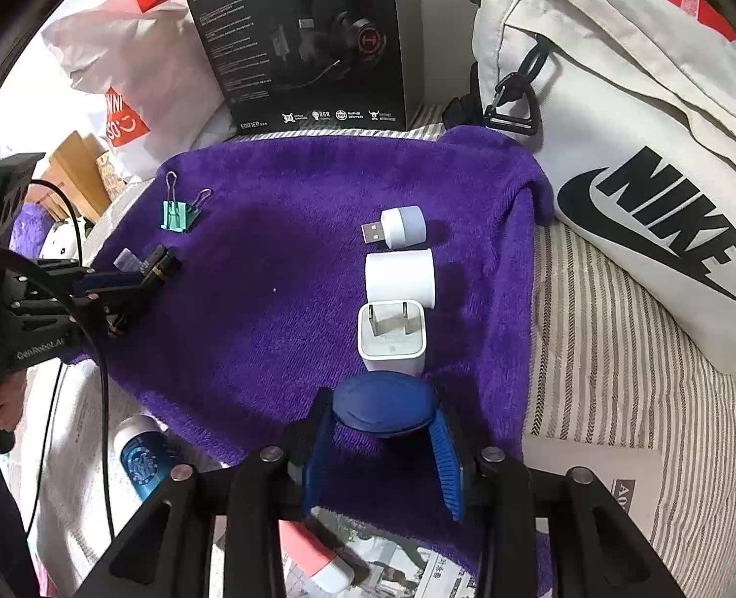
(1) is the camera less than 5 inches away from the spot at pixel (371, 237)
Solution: Nope.
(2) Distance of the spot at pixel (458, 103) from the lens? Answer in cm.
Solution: 24.6 centimeters.
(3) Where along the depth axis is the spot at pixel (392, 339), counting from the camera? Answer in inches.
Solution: 4.6 inches.
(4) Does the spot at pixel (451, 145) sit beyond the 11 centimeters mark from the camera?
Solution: Yep.
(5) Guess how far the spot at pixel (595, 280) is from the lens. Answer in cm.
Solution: 15.4 centimeters.
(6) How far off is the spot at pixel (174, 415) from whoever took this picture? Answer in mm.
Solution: 108 millimeters.
